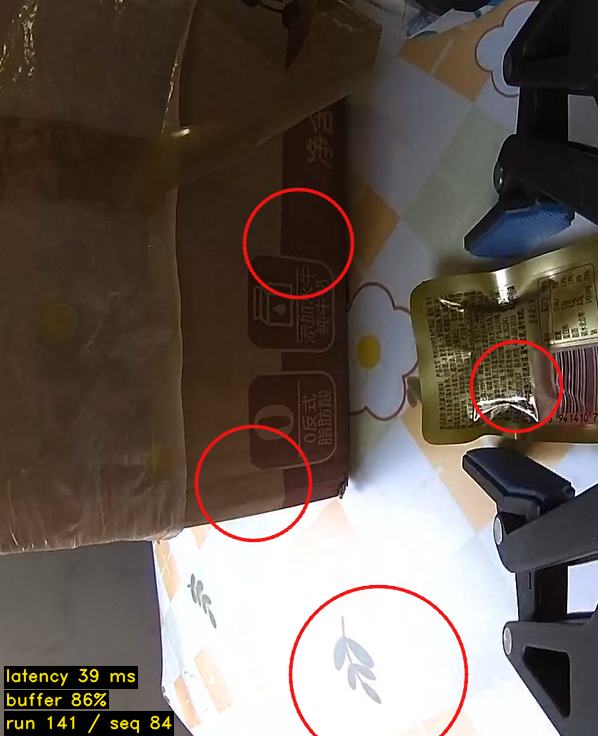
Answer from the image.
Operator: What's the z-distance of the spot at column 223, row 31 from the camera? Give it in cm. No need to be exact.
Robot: about 17 cm
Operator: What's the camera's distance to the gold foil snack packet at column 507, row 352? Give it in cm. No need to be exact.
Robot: about 14 cm
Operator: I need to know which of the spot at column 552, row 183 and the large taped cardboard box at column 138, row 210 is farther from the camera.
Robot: the large taped cardboard box at column 138, row 210
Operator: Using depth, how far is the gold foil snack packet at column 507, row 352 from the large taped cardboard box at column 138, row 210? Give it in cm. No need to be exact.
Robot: about 12 cm
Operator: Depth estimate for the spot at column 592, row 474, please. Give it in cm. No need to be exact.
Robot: about 12 cm
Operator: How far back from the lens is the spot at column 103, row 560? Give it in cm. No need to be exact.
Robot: about 106 cm
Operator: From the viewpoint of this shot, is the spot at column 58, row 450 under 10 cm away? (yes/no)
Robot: no
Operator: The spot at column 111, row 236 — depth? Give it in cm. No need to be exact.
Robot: about 14 cm
